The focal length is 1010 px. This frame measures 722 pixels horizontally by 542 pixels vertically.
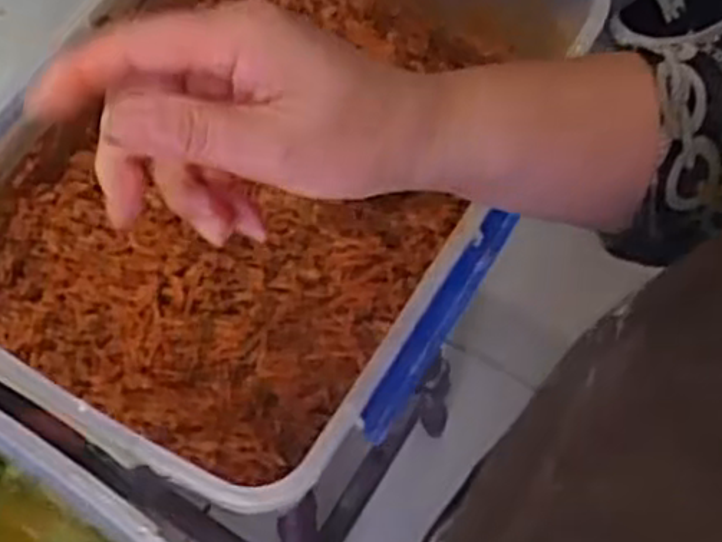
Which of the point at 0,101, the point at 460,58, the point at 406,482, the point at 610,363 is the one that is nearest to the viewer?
the point at 610,363

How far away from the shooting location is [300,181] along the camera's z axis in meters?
0.338

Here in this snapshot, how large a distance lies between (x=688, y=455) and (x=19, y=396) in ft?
1.288

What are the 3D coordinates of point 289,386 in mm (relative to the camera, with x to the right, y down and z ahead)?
(-46, 73, 639)

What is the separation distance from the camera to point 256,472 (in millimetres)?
636

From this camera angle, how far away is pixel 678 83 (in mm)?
387

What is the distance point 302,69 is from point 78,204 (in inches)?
15.03

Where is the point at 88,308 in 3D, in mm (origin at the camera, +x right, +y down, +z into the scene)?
(-181, 25, 657)

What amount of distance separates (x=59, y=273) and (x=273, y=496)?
246 mm

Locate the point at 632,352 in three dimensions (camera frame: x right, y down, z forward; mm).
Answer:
(82, 25, 315)

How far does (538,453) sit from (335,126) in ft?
0.411

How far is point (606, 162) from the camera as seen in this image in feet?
1.235

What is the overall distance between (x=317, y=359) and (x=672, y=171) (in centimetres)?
30.7

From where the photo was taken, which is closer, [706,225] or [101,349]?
[706,225]

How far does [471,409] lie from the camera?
4.595 feet

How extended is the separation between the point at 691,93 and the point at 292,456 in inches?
14.02

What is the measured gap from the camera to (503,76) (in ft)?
1.217

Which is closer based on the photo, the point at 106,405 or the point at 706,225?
the point at 706,225

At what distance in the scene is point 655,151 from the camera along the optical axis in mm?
383

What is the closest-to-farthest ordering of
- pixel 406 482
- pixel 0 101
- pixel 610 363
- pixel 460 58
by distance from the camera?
pixel 610 363
pixel 0 101
pixel 460 58
pixel 406 482

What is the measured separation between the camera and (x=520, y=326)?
1373mm

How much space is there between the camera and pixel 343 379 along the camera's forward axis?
2.128 ft

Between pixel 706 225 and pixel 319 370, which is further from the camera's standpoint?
pixel 319 370
